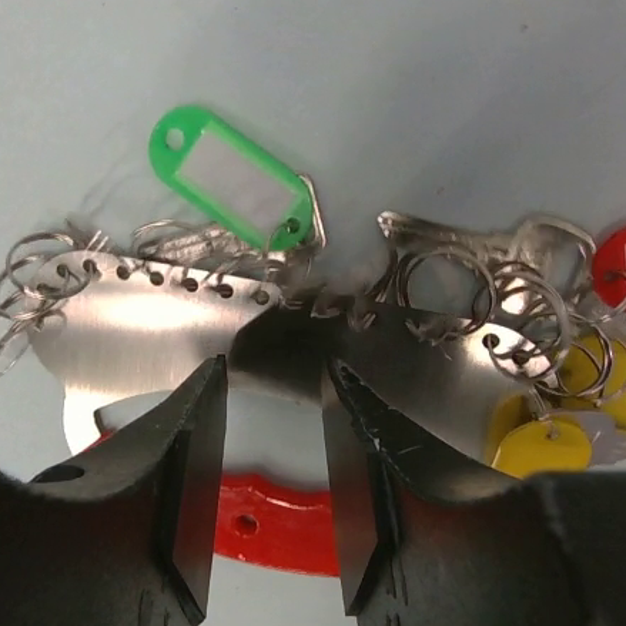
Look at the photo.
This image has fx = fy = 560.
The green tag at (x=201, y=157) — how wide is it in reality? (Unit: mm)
22
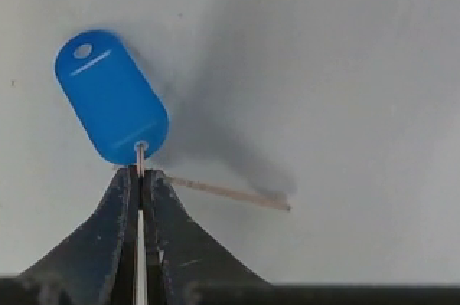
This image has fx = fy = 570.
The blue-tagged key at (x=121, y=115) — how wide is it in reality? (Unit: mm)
23
